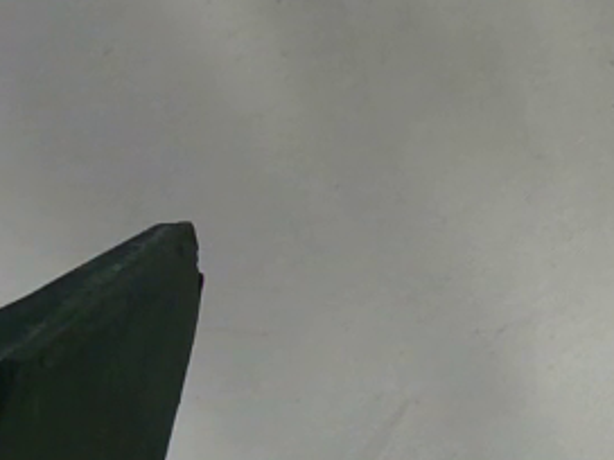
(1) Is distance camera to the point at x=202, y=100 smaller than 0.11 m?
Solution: no
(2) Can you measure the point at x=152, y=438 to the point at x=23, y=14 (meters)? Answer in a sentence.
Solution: The Euclidean distance from the point at x=152, y=438 to the point at x=23, y=14 measures 0.118 m.
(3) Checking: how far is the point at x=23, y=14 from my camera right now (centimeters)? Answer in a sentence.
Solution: The point at x=23, y=14 lies at roughly 21.9 cm from the camera.
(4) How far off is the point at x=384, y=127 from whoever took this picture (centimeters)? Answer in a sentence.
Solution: The estimated depth of the point at x=384, y=127 from the camera is 21.0 cm.
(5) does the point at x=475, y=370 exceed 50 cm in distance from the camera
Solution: no
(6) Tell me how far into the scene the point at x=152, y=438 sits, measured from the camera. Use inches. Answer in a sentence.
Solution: The point at x=152, y=438 appears at a camera distance of 5.4 in.
